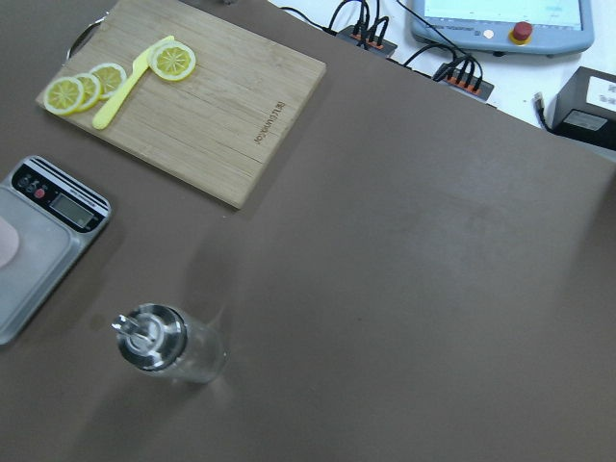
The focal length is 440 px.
**Question:** Report the depth value at the surface at (40, 431).
A: 48.6 centimetres
B: 11.6 centimetres
C: 5.7 centimetres
D: 23.8 centimetres
**Answer:** A

**Question:** quick q: the surface at (191, 364) under 23 centimetres from the cam?
A: No
B: Yes
**Answer:** A

**Question:** What is the depth value of the surface at (29, 91)?
A: 18.0 centimetres
B: 41.6 centimetres
C: 27.3 centimetres
D: 63.2 centimetres
**Answer:** D

**Question:** Depth estimate for the surface at (35, 430), please.
A: 95.1 centimetres
B: 48.6 centimetres
**Answer:** B

**Question:** As seen in the photo, which lies farther from the camera: the surface at (102, 361) or the surface at (6, 112)?
A: the surface at (6, 112)
B: the surface at (102, 361)
**Answer:** A

**Question:** Estimate the camera's range to the surface at (138, 190).
A: 37.7 centimetres
B: 57.8 centimetres
C: 88.5 centimetres
**Answer:** B

